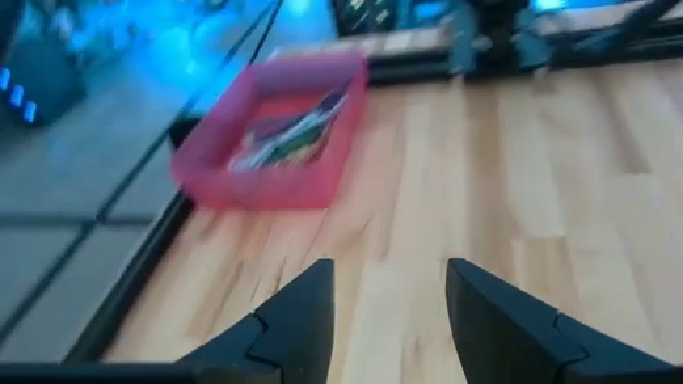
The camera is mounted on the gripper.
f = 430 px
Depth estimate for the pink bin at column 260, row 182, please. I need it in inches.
Approximately 17.6 inches.
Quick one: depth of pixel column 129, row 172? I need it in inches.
The depth is 91.6 inches.
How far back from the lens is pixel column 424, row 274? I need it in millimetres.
Around 371 millimetres.
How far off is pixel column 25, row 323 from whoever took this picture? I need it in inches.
Depth: 63.6 inches.
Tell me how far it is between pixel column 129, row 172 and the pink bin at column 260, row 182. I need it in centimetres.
Around 216.1 centimetres, point to point.
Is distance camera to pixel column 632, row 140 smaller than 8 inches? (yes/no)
No.
